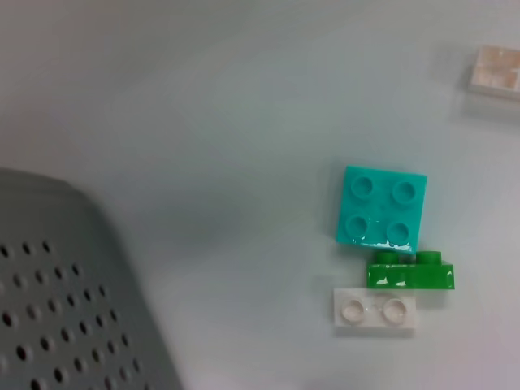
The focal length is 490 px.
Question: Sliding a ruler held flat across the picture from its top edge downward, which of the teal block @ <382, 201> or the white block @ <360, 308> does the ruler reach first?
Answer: The teal block

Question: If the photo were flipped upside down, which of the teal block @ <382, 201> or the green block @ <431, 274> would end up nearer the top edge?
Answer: The green block

